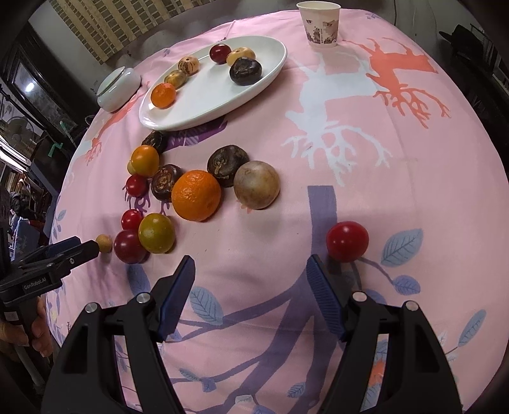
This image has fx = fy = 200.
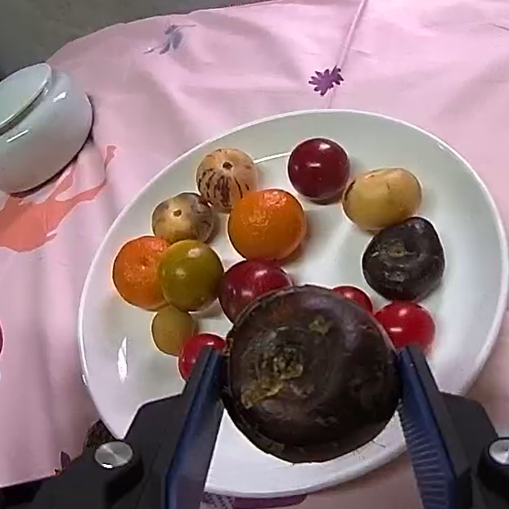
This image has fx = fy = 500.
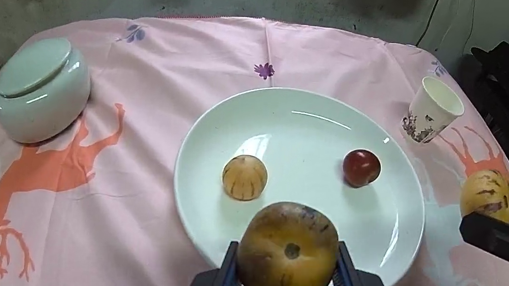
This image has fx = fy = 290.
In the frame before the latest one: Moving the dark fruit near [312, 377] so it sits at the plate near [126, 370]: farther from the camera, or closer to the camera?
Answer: Farther.
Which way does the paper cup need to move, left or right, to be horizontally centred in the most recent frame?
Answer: Left.
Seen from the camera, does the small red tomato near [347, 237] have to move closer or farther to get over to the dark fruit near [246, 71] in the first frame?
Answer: Farther.
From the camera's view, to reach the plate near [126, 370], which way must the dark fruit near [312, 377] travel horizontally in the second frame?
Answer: Left.
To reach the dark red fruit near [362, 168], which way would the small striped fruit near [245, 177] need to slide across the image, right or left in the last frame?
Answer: Right.
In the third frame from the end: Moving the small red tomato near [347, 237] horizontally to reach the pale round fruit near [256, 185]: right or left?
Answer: Left.
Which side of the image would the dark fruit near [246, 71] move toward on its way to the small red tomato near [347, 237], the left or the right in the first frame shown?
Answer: Right.
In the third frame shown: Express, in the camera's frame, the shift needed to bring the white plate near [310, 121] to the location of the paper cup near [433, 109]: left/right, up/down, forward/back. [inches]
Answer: 6.4in right, then 0.7in up, then 0.7in back.
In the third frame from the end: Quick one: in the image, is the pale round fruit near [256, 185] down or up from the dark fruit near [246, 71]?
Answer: Down.
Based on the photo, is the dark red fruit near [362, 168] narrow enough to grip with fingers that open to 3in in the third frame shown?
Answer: Yes.
